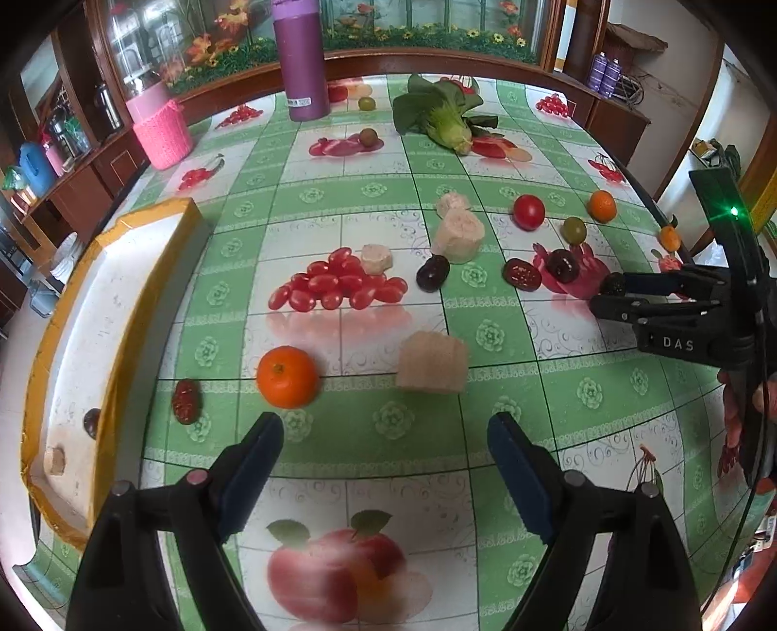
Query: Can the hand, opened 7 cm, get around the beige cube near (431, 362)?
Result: yep
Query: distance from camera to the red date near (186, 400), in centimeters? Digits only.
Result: 15.4
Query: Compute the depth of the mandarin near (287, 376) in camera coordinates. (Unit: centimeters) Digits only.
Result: 14.8
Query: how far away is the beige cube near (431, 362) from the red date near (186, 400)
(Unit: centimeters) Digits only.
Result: 15.0
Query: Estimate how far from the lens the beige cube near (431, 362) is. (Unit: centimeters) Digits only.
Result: 14.6
